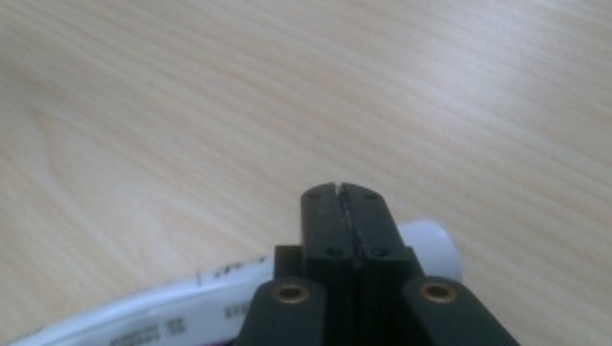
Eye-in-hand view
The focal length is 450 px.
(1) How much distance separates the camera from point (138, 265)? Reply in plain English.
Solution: The camera is 6.2 inches from point (138, 265).
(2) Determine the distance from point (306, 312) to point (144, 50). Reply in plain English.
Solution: Somewhere around 8.0 inches.
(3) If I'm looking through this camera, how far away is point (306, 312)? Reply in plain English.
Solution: Estimated at 2.6 inches.
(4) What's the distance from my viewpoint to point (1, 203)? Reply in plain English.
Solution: The camera is 6.7 inches from point (1, 203).
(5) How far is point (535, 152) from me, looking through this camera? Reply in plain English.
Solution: About 7.9 inches from the camera.
